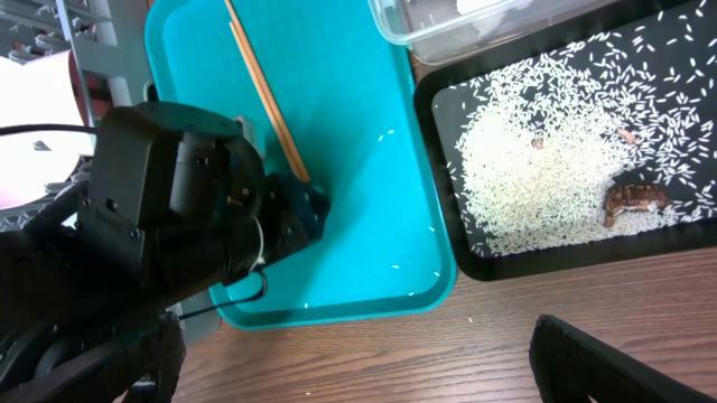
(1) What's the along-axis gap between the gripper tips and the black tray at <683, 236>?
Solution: Estimated 0.172 meters.
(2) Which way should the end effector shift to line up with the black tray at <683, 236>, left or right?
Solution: I'd say right.
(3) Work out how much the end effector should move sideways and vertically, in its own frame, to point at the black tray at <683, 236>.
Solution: You'd move 0.253 meters right and 0.070 meters down.
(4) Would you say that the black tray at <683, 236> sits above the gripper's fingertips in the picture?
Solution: Yes.
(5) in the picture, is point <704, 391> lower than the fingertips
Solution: Yes.
